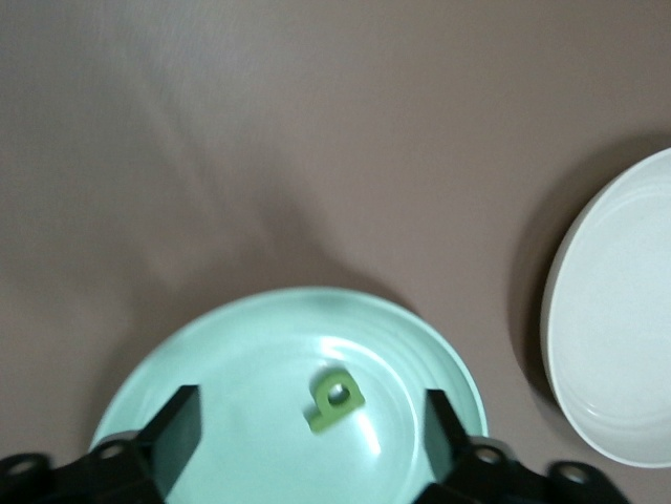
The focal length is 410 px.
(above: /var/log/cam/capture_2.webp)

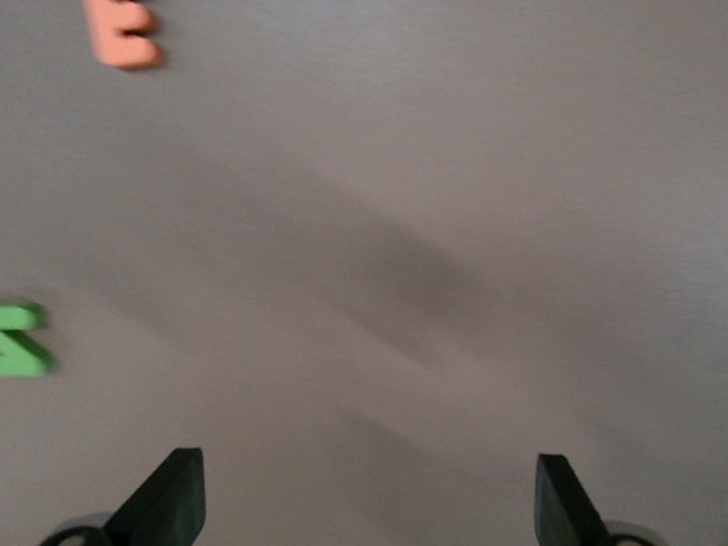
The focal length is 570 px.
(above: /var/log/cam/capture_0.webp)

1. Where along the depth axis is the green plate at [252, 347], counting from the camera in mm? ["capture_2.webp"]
The range from the camera to the green plate at [252, 347] is 205 mm.
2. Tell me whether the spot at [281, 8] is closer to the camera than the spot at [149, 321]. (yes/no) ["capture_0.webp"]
yes
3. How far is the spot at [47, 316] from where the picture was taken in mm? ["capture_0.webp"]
The spot at [47, 316] appears at a camera distance of 242 mm.
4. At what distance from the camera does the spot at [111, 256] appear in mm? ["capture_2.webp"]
Relative to the camera, the spot at [111, 256] sits at a depth of 191 mm.
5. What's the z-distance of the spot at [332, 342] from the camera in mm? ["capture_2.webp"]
The spot at [332, 342] appears at a camera distance of 214 mm.
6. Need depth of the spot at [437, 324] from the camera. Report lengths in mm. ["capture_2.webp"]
Relative to the camera, the spot at [437, 324] sits at a depth of 237 mm.
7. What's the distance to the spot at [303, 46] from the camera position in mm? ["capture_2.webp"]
The spot at [303, 46] lies at roughly 198 mm from the camera.
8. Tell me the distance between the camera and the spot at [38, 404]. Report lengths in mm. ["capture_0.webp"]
The spot at [38, 404] has a depth from the camera of 253 mm.
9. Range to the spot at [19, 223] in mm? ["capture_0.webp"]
The spot at [19, 223] is at a depth of 235 mm.
